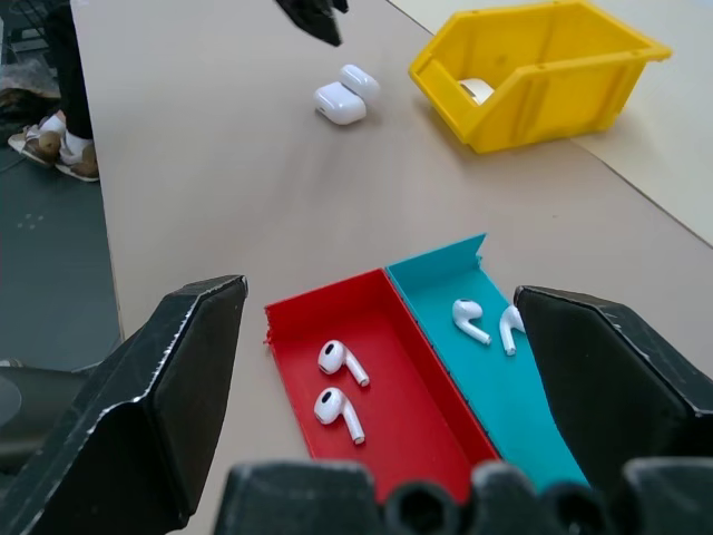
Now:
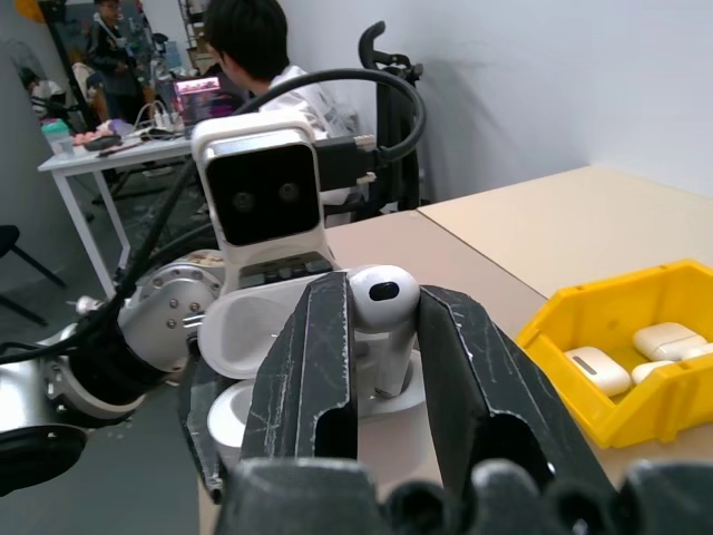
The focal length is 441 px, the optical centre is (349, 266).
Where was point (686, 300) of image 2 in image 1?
[570, 42]
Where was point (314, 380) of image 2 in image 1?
on the gripper
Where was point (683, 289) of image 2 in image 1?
[569, 30]
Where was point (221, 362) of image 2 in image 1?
out of view
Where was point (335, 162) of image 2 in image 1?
out of view
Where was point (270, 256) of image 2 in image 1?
out of view
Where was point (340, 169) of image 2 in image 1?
out of view
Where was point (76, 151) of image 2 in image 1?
out of view
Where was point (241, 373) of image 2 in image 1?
out of view
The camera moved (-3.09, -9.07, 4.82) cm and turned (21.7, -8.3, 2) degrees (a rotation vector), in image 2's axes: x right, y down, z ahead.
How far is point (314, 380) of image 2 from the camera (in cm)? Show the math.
Same point in image 1: it moves with the camera, so can't triangulate
Depth ≈ 6.2 cm
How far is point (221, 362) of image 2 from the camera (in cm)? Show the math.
Same point in image 1: out of view, so can't triangulate
Depth ≈ 13.5 cm
